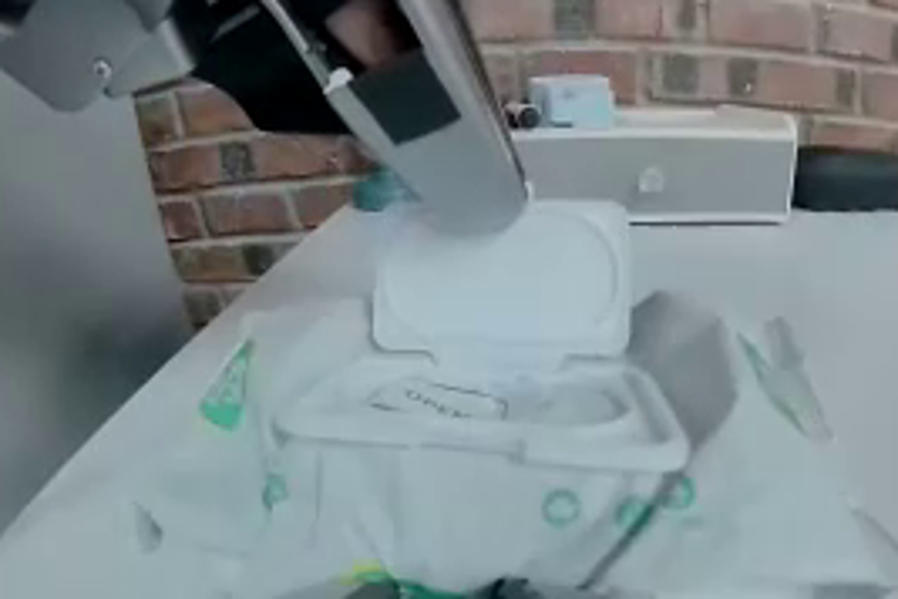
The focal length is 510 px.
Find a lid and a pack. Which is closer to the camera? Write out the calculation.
Lid: pixel (499, 280), depth ≈ 15.9 cm
Pack: pixel (788, 492), depth ≈ 9.2 cm
Compare the depths: 9.2 < 15.9
Answer: pack
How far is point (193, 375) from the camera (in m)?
0.22
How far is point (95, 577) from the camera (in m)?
0.13
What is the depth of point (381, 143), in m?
0.12
